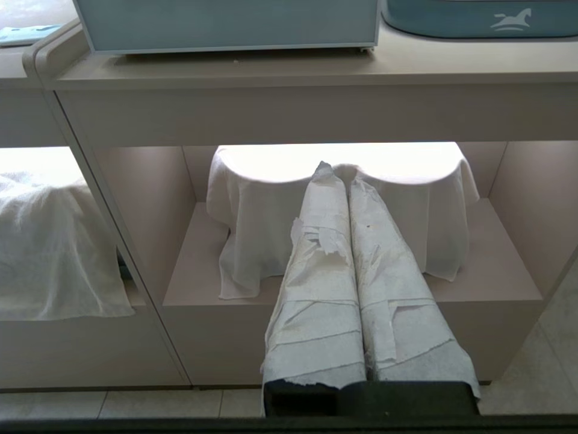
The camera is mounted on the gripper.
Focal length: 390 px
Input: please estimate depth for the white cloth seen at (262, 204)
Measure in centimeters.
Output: 78.8 centimeters from the camera.
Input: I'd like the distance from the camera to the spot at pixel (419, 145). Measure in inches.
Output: Roughly 31.5 inches from the viewpoint.
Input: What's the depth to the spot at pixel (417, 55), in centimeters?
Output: 54.1 centimeters, roughly.
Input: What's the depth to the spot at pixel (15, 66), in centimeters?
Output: Roughly 56.1 centimeters.
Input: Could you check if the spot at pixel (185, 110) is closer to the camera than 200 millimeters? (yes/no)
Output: no
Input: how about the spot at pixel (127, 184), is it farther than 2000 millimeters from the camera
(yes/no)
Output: no
